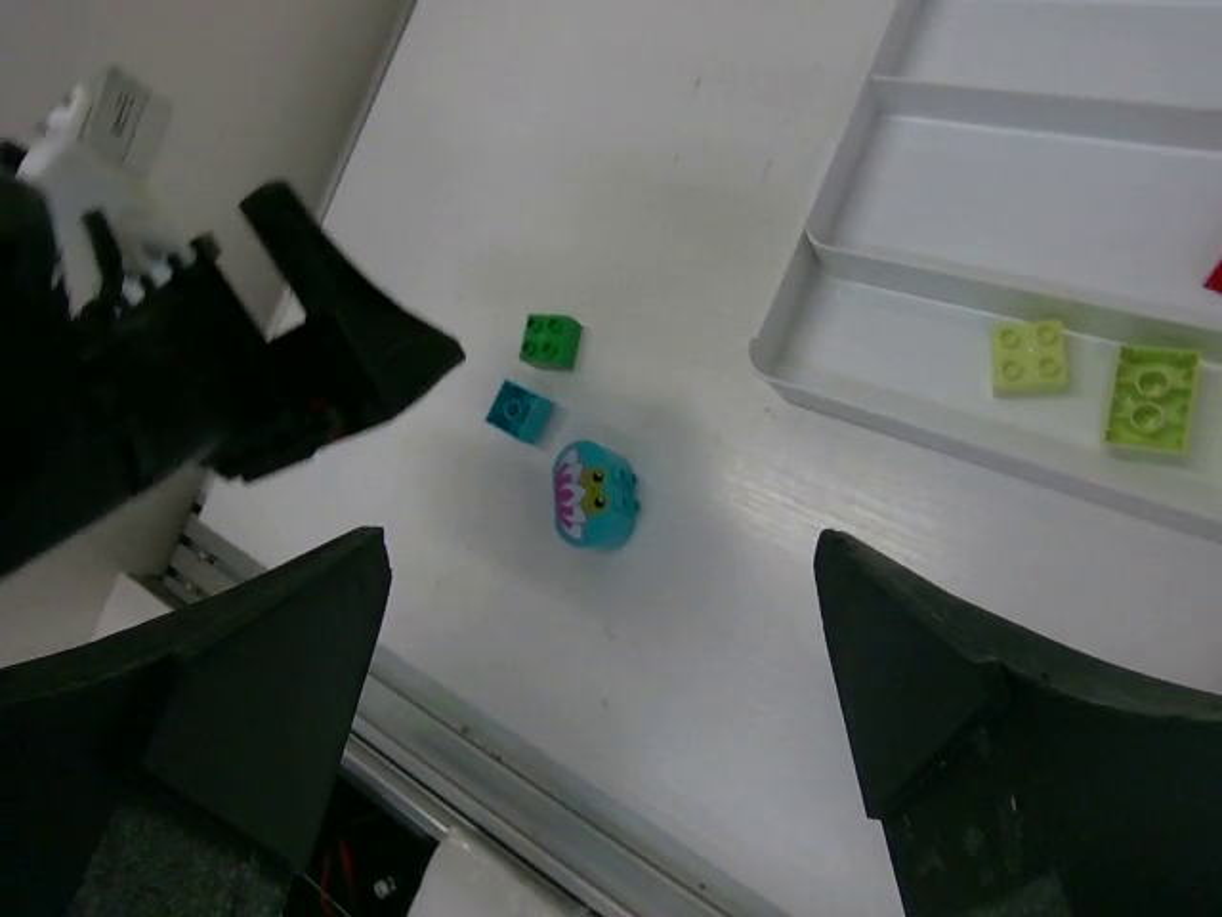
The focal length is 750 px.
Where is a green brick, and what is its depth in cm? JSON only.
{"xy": [554, 335], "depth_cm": 48.1}
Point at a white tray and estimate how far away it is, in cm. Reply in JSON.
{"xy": [1024, 170], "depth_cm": 39.1}
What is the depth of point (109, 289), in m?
0.28
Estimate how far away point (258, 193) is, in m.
0.27
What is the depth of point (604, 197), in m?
0.51
